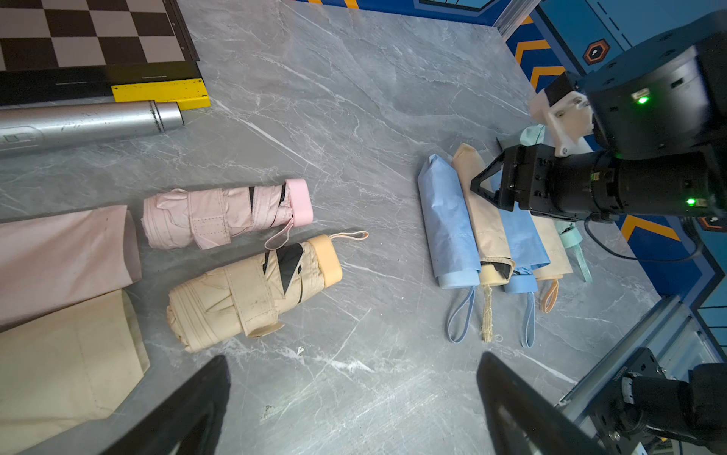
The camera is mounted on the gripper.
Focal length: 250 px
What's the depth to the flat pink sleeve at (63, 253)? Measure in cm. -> I'd say 21 cm.
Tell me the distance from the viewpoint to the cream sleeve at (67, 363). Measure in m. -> 0.19 m.
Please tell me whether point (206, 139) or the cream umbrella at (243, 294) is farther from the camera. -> Point (206, 139) is the more distant one.
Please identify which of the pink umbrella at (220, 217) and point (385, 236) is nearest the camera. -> The pink umbrella at (220, 217), it seems.
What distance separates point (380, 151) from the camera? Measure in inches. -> About 16 in.
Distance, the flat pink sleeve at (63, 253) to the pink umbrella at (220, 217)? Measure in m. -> Estimated: 0.12 m.
